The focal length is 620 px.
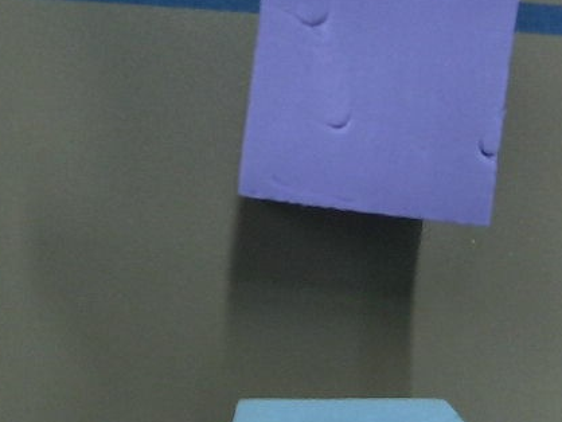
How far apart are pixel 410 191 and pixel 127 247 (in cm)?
10.0

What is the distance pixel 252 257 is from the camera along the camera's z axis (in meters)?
0.206

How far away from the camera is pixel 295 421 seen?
149mm

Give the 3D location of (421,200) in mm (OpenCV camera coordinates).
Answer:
(33, -2, 147)

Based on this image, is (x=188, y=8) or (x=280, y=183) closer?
(x=280, y=183)

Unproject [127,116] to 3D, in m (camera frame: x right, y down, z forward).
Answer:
(-0.050, -0.031, 0.204)

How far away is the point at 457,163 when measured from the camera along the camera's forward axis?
0.148 m

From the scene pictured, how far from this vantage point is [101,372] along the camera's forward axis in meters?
0.204

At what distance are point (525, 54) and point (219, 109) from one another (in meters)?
0.104

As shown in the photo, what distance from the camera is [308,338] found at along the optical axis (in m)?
0.207

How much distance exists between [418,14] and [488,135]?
33 millimetres

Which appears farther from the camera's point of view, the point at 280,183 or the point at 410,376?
the point at 410,376

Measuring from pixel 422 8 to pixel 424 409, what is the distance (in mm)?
98

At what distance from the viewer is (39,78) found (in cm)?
20.3

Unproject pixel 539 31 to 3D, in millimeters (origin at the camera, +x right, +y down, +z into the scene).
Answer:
(87, -61, 209)

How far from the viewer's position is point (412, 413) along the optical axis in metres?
0.153

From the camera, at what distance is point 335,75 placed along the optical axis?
0.480ft

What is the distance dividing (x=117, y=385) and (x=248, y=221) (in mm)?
69

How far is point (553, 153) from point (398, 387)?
0.313 feet

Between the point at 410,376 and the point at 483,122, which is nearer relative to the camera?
the point at 483,122

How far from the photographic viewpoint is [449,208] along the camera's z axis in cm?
14.8
